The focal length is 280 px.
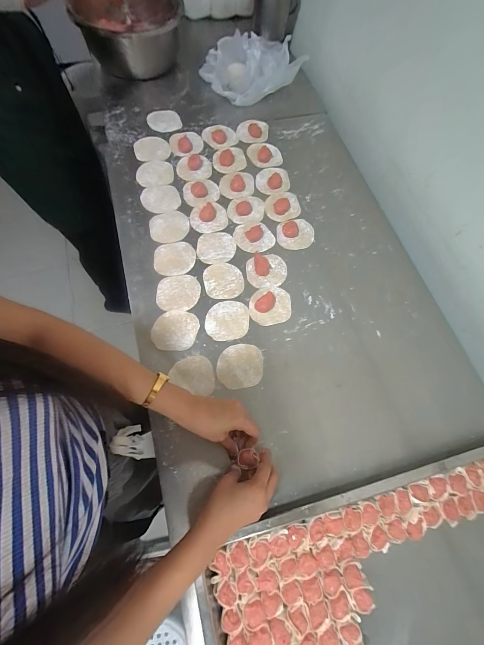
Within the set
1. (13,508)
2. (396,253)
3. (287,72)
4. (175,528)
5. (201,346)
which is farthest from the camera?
(287,72)

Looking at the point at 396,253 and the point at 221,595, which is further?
the point at 396,253

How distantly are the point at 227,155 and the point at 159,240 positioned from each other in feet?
0.98

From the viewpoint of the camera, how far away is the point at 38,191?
855mm

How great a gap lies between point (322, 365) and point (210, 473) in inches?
10.65

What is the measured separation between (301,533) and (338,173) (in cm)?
75.1

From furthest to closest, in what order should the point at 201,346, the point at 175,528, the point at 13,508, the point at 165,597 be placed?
the point at 201,346 > the point at 175,528 > the point at 165,597 > the point at 13,508

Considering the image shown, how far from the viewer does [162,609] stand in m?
0.29

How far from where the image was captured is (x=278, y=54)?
2.641 ft

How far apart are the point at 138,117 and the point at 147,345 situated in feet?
2.10

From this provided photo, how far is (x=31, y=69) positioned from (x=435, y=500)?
4.016 feet

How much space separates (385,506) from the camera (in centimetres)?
42.4

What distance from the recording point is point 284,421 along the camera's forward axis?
0.50 metres

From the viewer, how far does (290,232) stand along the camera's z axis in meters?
0.63

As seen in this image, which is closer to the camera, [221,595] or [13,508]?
[13,508]

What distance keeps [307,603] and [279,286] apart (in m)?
0.50

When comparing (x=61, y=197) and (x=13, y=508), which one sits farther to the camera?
(x=61, y=197)

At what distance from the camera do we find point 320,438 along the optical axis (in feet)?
1.59

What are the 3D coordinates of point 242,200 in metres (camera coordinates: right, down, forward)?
(0.001, -0.287, 0.668)

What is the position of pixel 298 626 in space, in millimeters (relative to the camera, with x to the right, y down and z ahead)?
(73, 398, 371)

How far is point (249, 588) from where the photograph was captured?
378 millimetres

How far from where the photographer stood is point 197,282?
0.58 m

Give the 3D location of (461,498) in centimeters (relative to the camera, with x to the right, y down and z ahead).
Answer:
(33.7, 27.0, 43.5)
